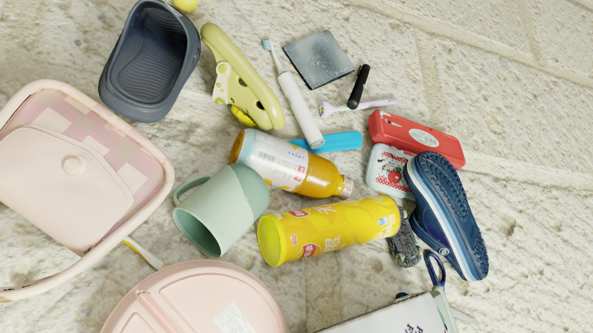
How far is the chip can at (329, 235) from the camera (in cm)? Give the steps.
Edge pixels: (257, 243), (398, 206)
Real size parallel to the image plane ≈ 21.3 cm
Size in the image = √((398 - 257)² + (243 - 206)²) = 146 px
Focal length ≈ 430 px
Distance from the camera = focal length × real size / size in the image = 430 × 21.3 / 146 = 62.7 cm
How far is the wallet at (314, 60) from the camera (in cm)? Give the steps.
Edge pixels: (304, 38), (333, 81)
Real size parallel to the image plane ≈ 9.5 cm
Size in the image = √((333 - 304)² + (81 - 38)²) = 52 px
Distance from the camera = focal length × real size / size in the image = 430 × 9.5 / 52 = 78.6 cm
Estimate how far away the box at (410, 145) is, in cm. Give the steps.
Edge pixels: (368, 159), (465, 159)
Real size parallel to the image plane ≈ 17.6 cm
Size in the image = 465 - 368 = 97 px
Distance from the camera = focal length × real size / size in the image = 430 × 17.6 / 97 = 78.0 cm
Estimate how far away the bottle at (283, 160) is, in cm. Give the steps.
Edge pixels: (233, 143), (352, 192)
Real size parallel to the image plane ≈ 19.1 cm
Size in the image = √((352 - 233)² + (192 - 143)²) = 129 px
Distance from the camera = focal length × real size / size in the image = 430 × 19.1 / 129 = 63.7 cm
